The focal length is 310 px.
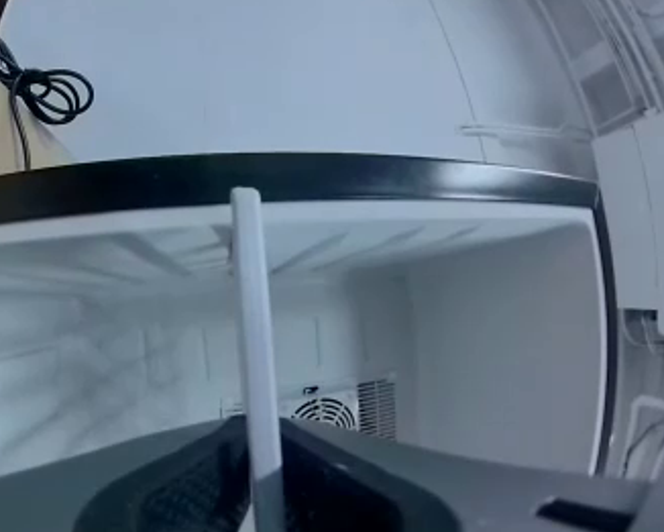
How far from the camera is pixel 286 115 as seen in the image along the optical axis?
3.306 feet

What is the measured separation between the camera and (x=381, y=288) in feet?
1.192

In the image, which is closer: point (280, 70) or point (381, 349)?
point (381, 349)

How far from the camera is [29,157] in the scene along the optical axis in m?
0.214

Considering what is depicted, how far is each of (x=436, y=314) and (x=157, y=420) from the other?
12.27 inches

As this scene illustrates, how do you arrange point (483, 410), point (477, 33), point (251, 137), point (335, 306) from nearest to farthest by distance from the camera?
point (483, 410), point (335, 306), point (251, 137), point (477, 33)

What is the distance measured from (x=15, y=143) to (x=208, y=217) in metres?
0.316

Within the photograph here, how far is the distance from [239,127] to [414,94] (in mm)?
787

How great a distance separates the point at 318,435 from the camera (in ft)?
0.293

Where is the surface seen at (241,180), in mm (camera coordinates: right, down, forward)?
(-33, -32, 107)

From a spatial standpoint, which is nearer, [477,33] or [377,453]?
[377,453]

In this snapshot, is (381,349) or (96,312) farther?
(381,349)

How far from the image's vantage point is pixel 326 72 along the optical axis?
1.093m

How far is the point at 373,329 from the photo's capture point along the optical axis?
354 millimetres

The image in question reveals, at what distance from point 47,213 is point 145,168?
4.1 centimetres

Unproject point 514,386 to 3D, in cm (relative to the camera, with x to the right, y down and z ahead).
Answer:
(16.0, 10.0, 24.8)

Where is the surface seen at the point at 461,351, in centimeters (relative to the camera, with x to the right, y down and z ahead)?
(13.0, 8.3, 30.2)

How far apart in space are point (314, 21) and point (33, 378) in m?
1.478

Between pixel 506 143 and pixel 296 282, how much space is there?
1.589 m

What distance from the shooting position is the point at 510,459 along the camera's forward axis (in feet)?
0.791

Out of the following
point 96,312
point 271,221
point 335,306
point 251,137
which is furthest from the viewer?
point 251,137

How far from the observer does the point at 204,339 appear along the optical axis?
0.931 feet

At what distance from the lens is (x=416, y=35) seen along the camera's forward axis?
4.317ft
